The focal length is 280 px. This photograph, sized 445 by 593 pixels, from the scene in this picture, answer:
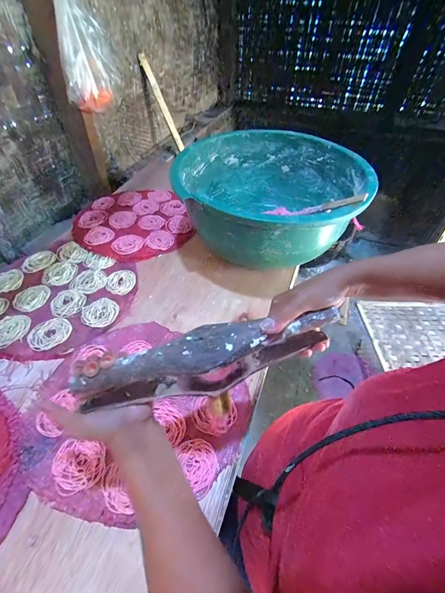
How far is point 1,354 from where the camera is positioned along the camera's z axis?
21.08 inches

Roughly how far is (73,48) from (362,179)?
809 millimetres

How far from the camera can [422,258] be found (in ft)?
1.216

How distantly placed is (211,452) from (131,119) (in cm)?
129.0

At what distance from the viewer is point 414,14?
52.16 inches

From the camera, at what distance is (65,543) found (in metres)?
0.359

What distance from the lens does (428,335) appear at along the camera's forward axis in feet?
4.416

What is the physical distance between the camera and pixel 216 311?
62.1 centimetres

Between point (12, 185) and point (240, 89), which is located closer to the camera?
point (12, 185)

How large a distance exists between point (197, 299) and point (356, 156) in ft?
1.712

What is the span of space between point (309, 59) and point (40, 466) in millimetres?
2236

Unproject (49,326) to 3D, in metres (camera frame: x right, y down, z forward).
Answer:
(-0.355, 0.062, 0.571)

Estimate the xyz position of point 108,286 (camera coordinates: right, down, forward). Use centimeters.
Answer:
(-26.9, -2.4, 65.6)

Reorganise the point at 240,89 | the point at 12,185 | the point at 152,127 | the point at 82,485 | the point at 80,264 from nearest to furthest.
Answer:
1. the point at 82,485
2. the point at 80,264
3. the point at 12,185
4. the point at 152,127
5. the point at 240,89

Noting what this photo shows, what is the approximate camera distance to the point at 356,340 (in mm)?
1633

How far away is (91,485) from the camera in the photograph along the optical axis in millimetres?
398

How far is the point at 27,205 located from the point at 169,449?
0.899 metres

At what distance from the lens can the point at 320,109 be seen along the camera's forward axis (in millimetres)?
1898

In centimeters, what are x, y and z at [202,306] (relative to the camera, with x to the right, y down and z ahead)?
(-4.6, 2.2, 63.1)

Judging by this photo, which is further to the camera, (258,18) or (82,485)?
(258,18)

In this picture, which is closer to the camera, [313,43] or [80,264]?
[80,264]

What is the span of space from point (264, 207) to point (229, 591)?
0.862 meters

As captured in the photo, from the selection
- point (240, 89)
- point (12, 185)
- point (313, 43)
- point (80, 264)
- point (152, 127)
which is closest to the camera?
point (80, 264)
